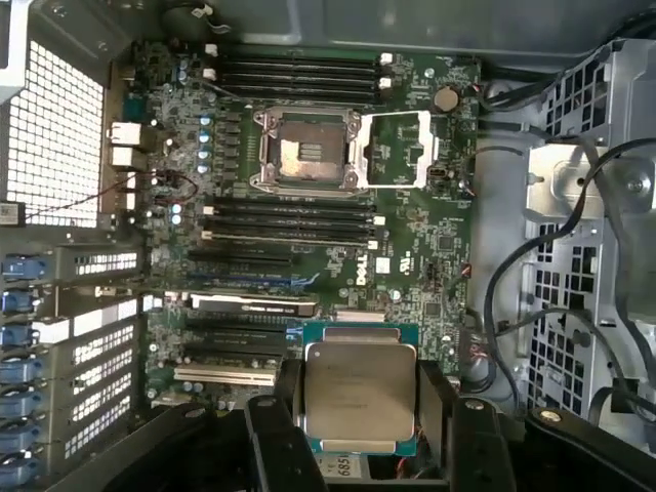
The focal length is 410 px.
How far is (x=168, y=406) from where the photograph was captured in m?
0.356

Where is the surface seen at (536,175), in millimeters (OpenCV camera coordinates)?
(140, -51, 271)

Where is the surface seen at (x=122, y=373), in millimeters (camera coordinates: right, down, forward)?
(-171, 102, 333)

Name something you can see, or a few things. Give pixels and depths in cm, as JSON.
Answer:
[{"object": "motherboard", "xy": [431, 256], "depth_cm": 35.6}]

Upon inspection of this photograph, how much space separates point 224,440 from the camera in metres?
0.101

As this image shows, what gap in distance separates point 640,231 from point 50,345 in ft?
1.238

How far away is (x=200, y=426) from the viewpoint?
0.096 meters

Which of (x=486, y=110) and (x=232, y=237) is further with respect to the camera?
(x=486, y=110)

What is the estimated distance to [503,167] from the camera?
1.205 ft

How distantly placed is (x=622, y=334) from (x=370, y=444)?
0.699 ft

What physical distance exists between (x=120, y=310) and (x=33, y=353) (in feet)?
0.274

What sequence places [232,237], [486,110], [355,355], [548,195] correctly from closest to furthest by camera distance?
[355,355], [548,195], [232,237], [486,110]

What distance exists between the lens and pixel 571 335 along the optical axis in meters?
0.301

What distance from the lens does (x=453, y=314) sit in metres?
0.357

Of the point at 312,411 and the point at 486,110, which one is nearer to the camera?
the point at 312,411

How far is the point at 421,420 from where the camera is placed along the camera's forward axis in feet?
0.502

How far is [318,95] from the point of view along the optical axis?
0.351 m

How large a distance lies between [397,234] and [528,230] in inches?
4.87
